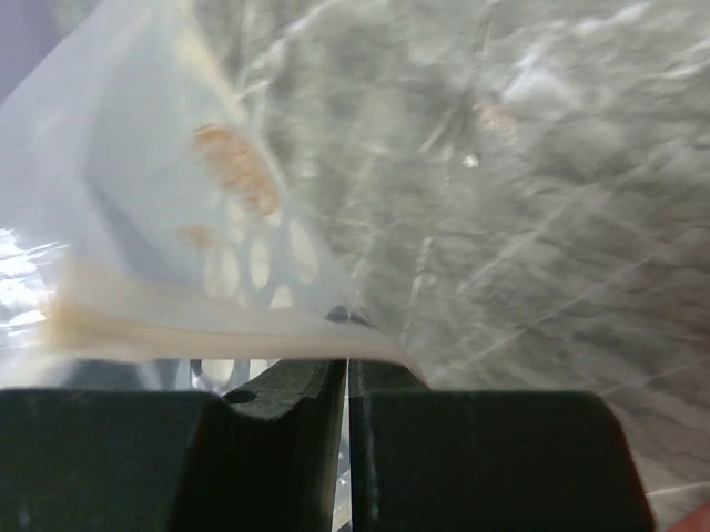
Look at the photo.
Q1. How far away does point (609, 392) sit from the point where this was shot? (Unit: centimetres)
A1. Point (609, 392) sits about 16.2 centimetres away.

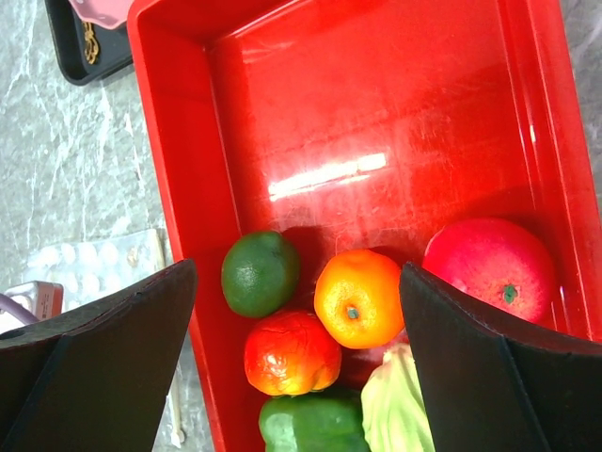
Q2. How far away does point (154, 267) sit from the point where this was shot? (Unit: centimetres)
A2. Point (154, 267) sits about 44.1 centimetres away.

